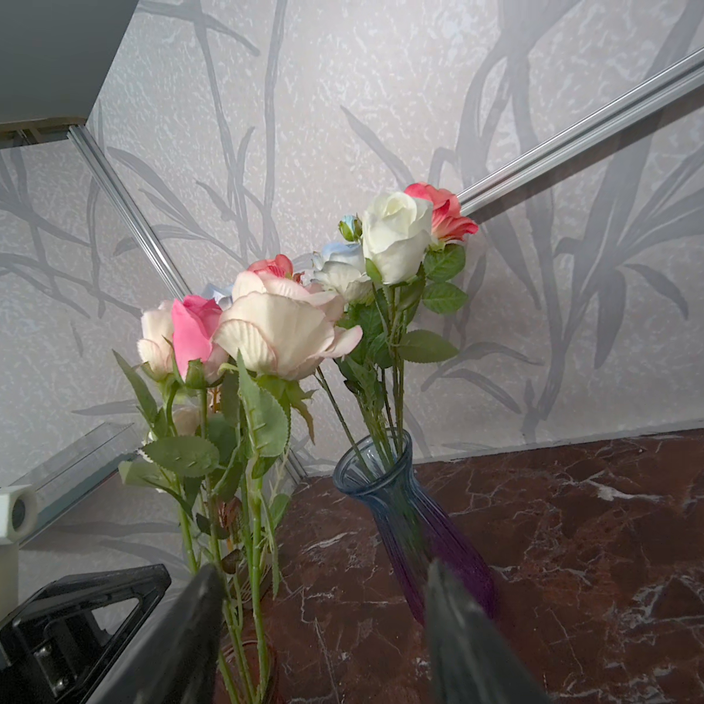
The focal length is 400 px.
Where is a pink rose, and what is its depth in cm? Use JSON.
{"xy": [452, 226], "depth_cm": 42.2}
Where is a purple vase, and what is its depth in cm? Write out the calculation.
Pixel: (420, 536)
Edge pixels: (387, 552), (448, 516)
Span in the image = sqrt((448 - 387)^2 + (552 - 516)^2) = 71 px
True span ≈ 8.0 cm
Distance = focal length * true span / span in the image = 400 * 8.0 / 71 = 45.1 cm
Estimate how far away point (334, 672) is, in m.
0.513
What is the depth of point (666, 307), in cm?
51.0
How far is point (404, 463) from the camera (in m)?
0.420
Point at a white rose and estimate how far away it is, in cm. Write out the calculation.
Pixel: (397, 216)
Edge pixels: (361, 238), (432, 238)
Span in the image = 432 - 361 = 71 px
True span ≈ 4.7 cm
Distance = focal length * true span / span in the image = 400 * 4.7 / 71 = 26.5 cm
